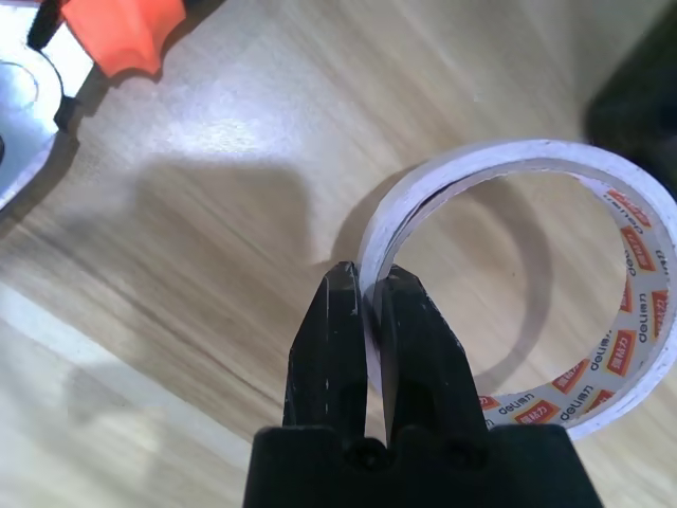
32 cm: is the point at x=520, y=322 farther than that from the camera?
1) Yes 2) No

2)

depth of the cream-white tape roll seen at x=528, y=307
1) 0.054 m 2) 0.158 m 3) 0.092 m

2)

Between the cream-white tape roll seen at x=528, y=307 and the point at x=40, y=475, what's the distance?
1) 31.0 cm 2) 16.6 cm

2)

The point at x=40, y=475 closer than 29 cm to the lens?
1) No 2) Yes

2)

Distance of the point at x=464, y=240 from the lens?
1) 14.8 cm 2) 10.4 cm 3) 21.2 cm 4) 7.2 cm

1)

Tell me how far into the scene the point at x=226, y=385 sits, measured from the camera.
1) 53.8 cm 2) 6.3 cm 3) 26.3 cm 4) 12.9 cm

4)

